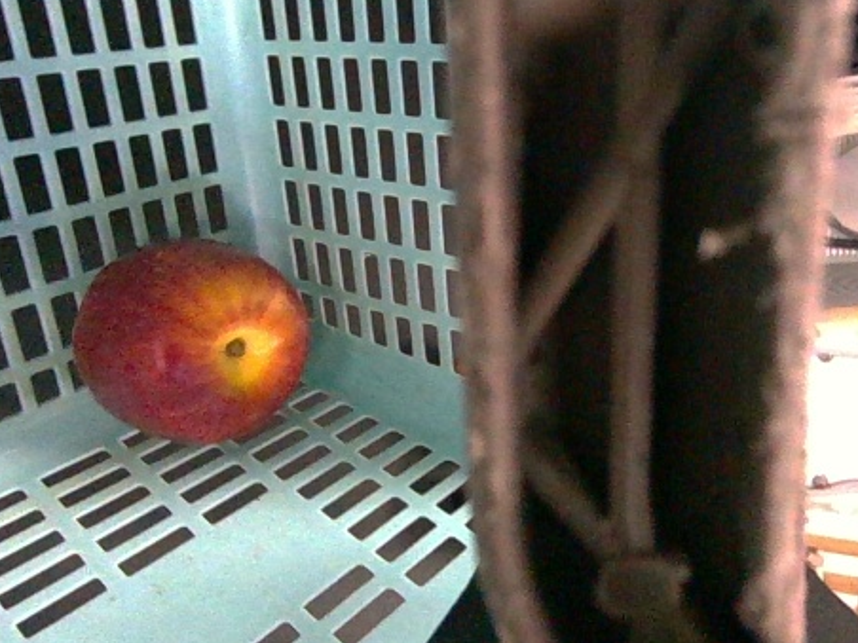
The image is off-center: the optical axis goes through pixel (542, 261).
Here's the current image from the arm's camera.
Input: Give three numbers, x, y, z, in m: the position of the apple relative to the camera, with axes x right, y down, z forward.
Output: [-0.116, 0.027, 0.248]
